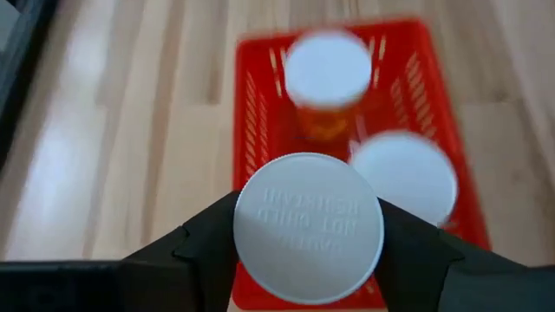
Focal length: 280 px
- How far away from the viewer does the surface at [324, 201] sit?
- 0.084 m
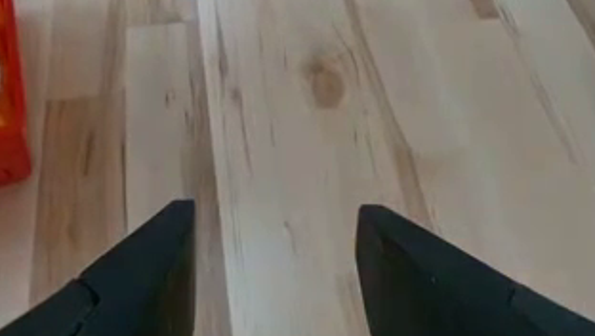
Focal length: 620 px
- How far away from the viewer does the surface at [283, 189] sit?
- 0.303 m
